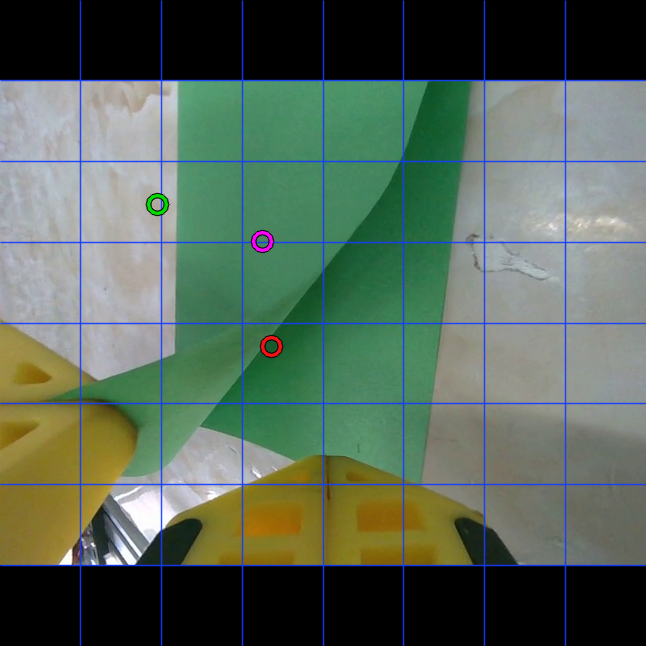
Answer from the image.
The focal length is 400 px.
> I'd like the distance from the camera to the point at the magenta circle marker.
128 mm
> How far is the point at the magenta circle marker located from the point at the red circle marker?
34 mm
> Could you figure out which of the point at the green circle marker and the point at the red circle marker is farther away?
the point at the green circle marker
